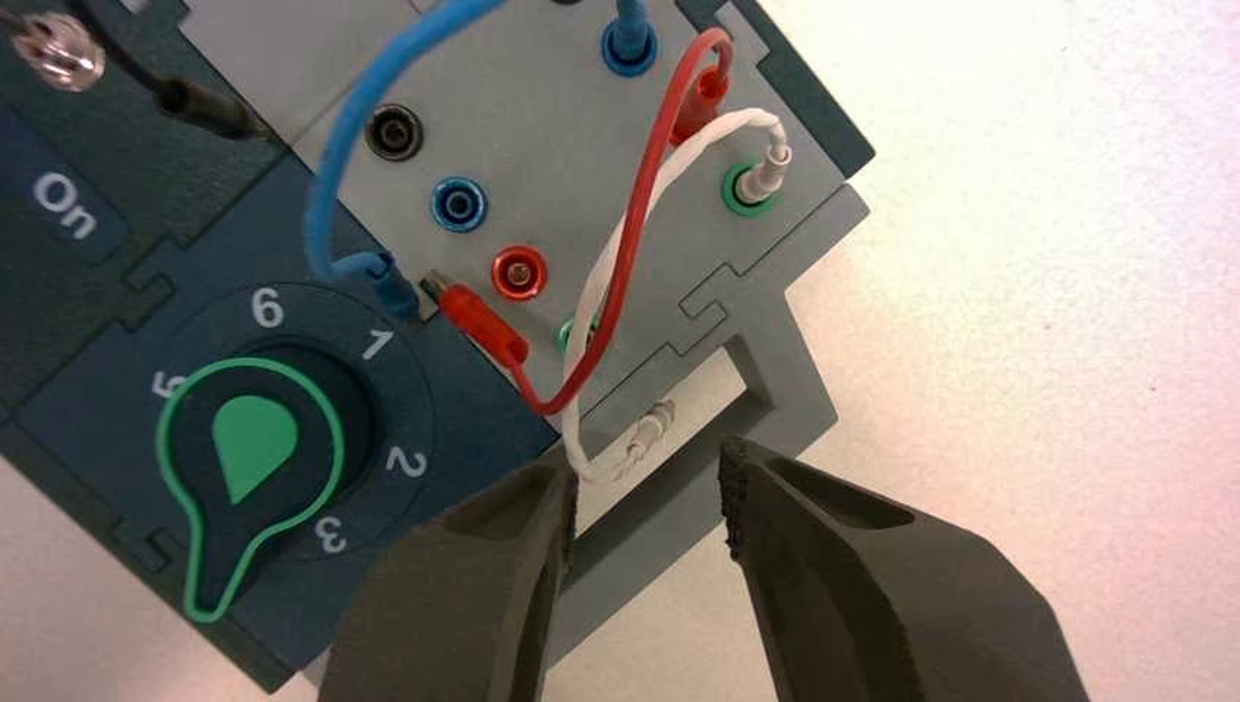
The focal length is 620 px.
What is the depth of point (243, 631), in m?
0.168
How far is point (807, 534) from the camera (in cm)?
9.3
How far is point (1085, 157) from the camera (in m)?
0.247
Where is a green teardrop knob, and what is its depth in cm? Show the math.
Pixel: (250, 468)
Endpoints: (169, 398), (301, 524)
Size in the image = sqrt((301 - 169)^2 + (524 - 398)^2) = 182 px
Physical size ≈ 4.1 cm
Depth = focal length * physical size / size in the image = 620 * 4.1 / 182 = 14.0 cm
